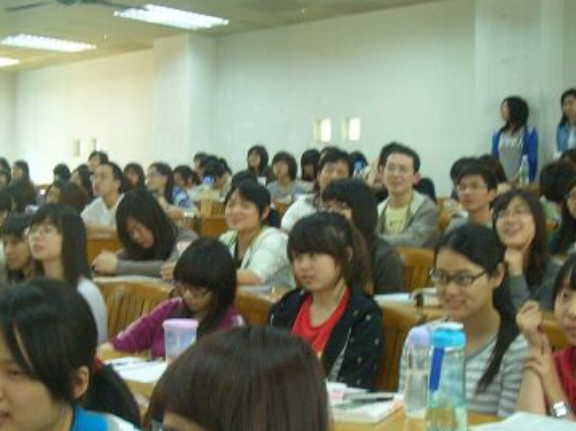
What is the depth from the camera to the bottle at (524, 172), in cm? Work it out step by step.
Edges: (522, 155), (524, 185)
True size across the view ≈ 20.6 cm
Size in pixels = √((524 − 522)² + (185 − 155)²) = 30 px
Focal length ≈ 950 px
Depth = focal length × true size ÷ size in pixels = 950 × 20.6 ÷ 30 = 652.3 cm
